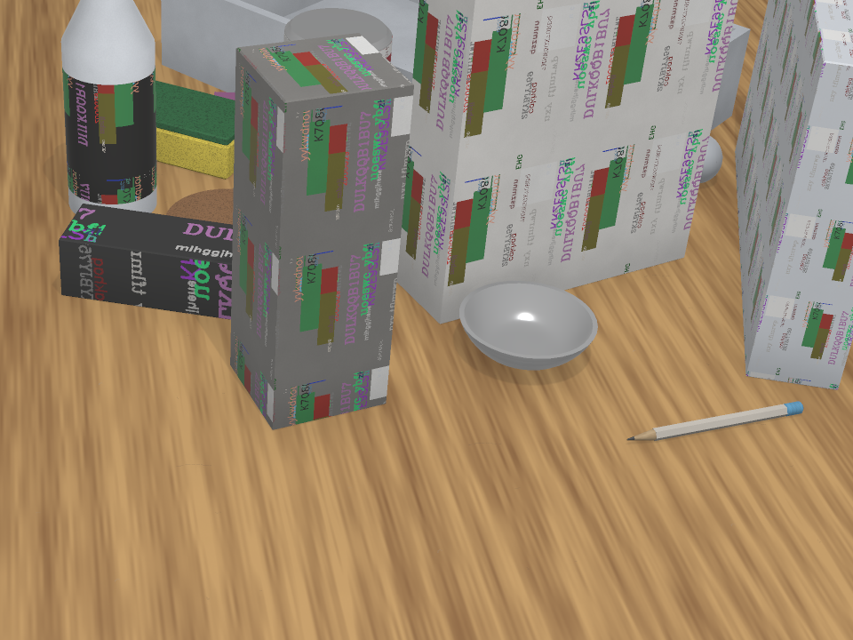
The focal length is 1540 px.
How far does the pencil at (721, 421) lie from the point of view of this shot (cm)? 88.9 cm
The spot at (801, 177) — depth (cm)? 86.3 cm
Camera-to-box at (316, 224) range (cm)? 79.3 cm
Find the distance between the bowl at (528, 324) and the pencil at (721, 421). Give it in cm. 13.9 cm
What's the distance from my viewpoint to the spot at (581, 232) (cm)? 98.3 cm
Camera distance of the bowl at (528, 324) (cm)? 95.9 cm
Compute the depth of the spot at (430, 189) in camera coordinates. Give it in cm. 92.9 cm
Compute the depth of the spot at (565, 556) in camera coordinates. Give it in cm. 79.2 cm
